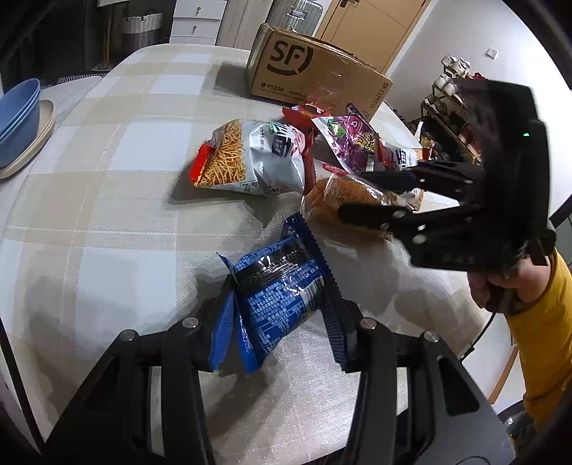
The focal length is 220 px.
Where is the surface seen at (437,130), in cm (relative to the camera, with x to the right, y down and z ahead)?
(131.7, -80.1, 138.3)

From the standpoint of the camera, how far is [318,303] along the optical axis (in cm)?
10.0

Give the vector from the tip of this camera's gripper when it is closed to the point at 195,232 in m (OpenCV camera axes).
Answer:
(-0.060, -0.030, 0.018)

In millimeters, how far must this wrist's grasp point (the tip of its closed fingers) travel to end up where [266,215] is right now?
64

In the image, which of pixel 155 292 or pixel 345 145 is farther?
pixel 345 145

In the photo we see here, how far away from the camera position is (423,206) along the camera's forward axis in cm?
28.2

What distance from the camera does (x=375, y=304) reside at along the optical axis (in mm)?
162

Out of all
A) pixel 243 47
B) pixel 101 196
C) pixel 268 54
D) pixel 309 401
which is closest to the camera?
pixel 309 401

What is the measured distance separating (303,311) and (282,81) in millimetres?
272

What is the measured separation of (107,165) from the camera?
0.482 feet

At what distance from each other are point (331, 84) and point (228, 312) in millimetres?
296

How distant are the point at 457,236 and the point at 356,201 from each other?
0.262 ft

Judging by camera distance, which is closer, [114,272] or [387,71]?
[114,272]

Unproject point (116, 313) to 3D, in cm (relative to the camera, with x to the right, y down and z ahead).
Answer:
(-10.0, 5.4, 9.9)

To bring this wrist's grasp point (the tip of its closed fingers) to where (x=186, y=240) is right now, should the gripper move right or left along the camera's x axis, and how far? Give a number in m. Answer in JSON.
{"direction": "left", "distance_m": 0.065}

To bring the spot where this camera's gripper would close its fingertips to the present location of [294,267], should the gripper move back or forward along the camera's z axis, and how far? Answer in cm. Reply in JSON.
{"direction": "back", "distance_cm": 2.7}

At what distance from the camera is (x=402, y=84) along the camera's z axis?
1847 millimetres

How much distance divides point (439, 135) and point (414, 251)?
1.92 meters

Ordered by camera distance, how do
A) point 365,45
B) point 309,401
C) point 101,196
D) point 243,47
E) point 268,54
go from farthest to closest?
point 365,45, point 243,47, point 268,54, point 101,196, point 309,401

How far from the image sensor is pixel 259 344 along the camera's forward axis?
0.292 feet

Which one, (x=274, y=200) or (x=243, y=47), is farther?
(x=243, y=47)

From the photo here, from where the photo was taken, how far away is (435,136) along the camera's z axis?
55.38 inches

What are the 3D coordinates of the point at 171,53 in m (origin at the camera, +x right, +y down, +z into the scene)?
(-0.230, -0.362, 0.313)

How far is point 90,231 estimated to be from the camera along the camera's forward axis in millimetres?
117

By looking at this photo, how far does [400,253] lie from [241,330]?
181 millimetres

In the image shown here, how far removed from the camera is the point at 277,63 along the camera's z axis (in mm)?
221

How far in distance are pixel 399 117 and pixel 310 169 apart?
2171 mm
